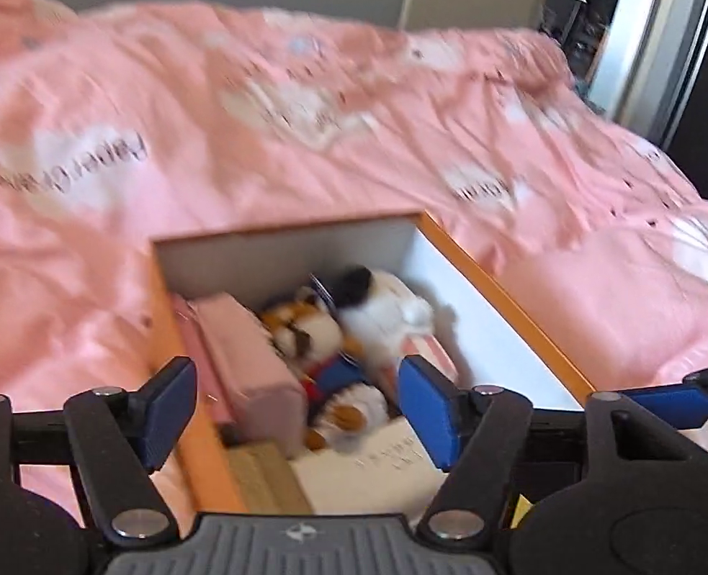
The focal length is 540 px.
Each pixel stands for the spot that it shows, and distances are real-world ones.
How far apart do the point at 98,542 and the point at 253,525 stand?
0.02m

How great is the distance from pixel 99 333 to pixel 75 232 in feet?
0.51

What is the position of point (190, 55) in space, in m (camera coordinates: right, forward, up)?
(-0.228, 0.686, 0.327)

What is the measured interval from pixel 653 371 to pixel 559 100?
0.98 meters

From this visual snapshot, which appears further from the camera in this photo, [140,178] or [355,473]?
[140,178]

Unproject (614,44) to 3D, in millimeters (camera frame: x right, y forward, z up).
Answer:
(1750, 2969, 1526)

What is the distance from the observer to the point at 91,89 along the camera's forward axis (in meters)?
0.54

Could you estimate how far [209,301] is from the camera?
0.35 m

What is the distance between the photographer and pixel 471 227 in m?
0.58

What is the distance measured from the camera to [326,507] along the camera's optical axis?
0.30m

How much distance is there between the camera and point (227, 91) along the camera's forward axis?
2.277 feet

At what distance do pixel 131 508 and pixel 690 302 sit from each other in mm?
479

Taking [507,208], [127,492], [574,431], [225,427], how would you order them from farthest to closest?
[507,208]
[225,427]
[574,431]
[127,492]

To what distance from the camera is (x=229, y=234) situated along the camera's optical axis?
0.36 metres

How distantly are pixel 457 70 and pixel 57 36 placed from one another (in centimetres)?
83.2

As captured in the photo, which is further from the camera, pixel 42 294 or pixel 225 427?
pixel 42 294

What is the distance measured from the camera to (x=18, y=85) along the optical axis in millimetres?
511

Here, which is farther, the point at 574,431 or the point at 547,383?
the point at 547,383

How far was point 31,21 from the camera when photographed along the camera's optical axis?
83.6 centimetres

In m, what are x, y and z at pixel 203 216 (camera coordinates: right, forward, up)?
(-0.143, 0.495, 0.066)

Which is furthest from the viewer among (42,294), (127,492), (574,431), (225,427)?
(42,294)

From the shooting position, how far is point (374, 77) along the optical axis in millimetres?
967

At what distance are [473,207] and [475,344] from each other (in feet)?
1.06
